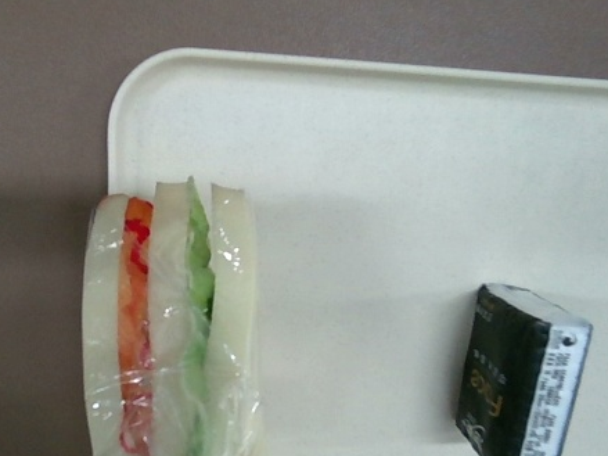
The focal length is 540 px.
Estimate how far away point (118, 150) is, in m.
0.230
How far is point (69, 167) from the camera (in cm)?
23.6
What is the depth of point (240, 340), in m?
0.138
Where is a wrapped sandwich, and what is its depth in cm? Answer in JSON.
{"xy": [171, 372], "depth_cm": 13.1}
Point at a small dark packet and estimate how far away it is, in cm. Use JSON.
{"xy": [520, 383], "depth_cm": 21.7}
